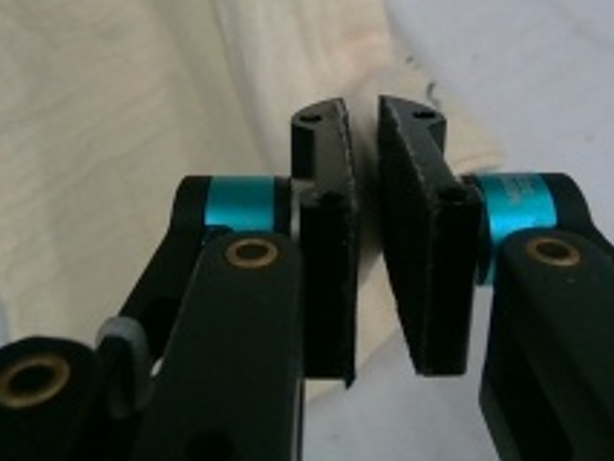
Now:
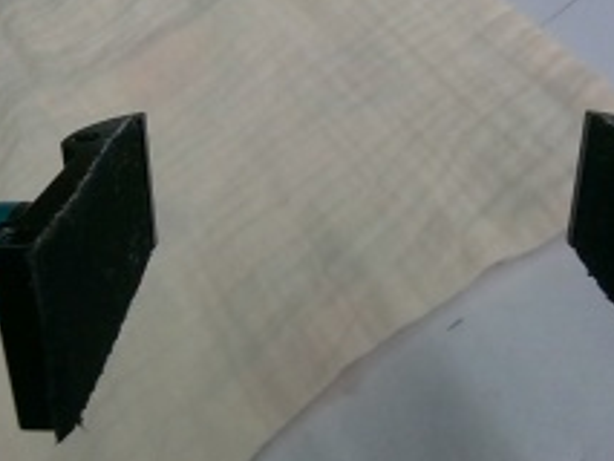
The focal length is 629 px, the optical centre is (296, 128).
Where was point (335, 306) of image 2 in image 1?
hidden
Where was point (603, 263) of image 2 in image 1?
on the gripper
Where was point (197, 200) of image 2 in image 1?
hidden
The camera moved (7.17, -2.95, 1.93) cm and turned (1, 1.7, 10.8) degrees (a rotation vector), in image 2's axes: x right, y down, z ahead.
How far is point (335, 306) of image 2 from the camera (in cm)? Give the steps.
Match in image 1: hidden, so can't triangulate
Depth by eye ≈ 17.5 cm
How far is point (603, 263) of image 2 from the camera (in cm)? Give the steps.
Match in image 1: it moves with the camera, so can't triangulate
Depth by eye ≈ 9.5 cm
